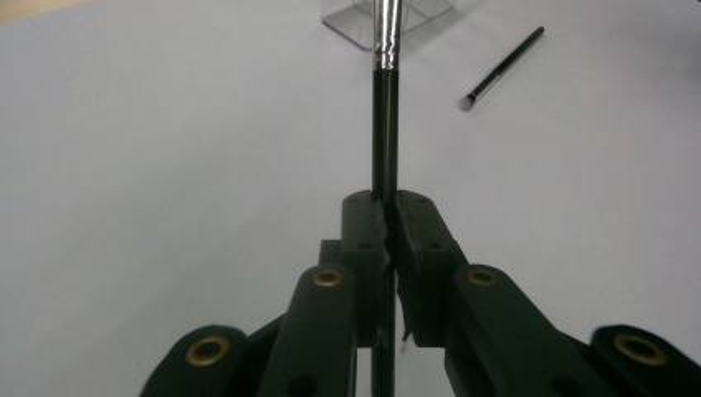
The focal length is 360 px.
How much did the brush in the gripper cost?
I can't tell its price from the photo.
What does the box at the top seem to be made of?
It seems to be made of clear plastic.
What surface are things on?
They are on a plain, pale white or greyish surface.
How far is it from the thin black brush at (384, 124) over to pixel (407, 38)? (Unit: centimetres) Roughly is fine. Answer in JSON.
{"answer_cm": 24}
